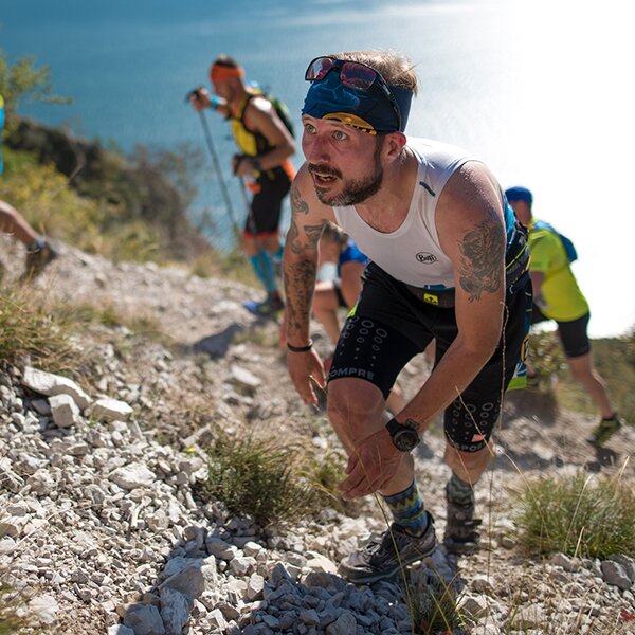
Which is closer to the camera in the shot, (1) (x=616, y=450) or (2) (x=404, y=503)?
(2) (x=404, y=503)

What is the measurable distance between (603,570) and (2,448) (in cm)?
285

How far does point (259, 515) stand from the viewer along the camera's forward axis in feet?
11.8

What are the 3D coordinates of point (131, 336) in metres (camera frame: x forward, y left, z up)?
(5.11, 1.31, -0.13)

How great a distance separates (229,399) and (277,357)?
4.08 feet

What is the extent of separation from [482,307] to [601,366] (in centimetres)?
747

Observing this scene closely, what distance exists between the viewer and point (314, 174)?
276 centimetres

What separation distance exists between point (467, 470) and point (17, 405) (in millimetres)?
2241

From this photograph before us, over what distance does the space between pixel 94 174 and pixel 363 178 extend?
20978mm

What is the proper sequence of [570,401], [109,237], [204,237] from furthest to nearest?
[204,237] → [109,237] → [570,401]

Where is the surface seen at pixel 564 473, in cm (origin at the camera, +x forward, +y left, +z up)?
(444, -151, -96)

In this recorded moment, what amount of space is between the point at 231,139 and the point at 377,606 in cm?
515

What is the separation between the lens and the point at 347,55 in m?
2.82

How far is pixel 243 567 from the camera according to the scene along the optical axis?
3.12 m

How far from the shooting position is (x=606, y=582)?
3.40m

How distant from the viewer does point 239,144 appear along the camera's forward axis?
22.2 ft

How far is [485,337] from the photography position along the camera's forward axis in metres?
2.65

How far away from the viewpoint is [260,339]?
22.0ft

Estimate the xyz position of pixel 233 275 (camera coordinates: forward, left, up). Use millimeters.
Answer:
(9781, 1135, 564)

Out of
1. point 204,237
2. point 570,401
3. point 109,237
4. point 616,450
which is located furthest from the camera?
point 204,237

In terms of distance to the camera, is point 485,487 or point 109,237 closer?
point 485,487

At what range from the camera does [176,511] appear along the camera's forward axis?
3354 mm

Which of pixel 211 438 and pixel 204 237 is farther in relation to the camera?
pixel 204 237
